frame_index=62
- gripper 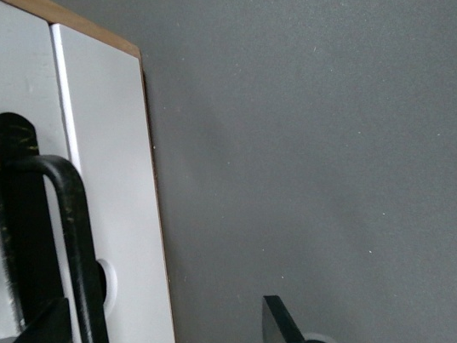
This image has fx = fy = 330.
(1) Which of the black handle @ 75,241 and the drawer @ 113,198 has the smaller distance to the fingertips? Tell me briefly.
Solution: Nearer: the black handle
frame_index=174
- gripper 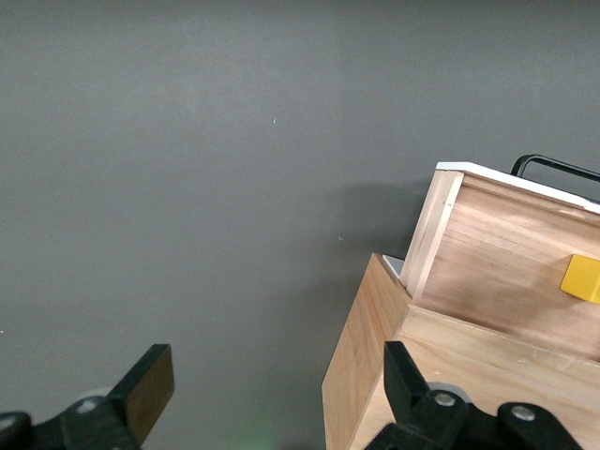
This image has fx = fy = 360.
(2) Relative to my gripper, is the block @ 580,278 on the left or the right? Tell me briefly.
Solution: Should be right.
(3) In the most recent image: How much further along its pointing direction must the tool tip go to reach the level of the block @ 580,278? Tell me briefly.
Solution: 260 mm.
